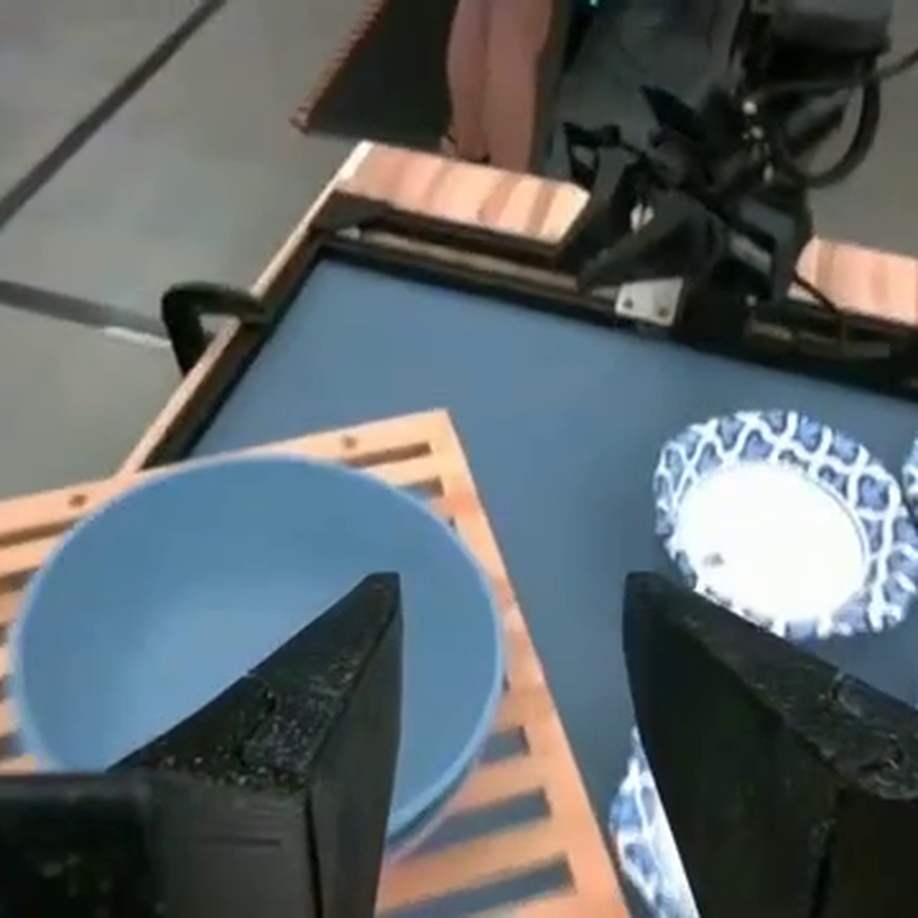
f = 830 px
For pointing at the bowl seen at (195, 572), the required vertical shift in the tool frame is down.
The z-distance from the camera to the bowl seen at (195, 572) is 326 mm.
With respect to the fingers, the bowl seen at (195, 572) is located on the left.
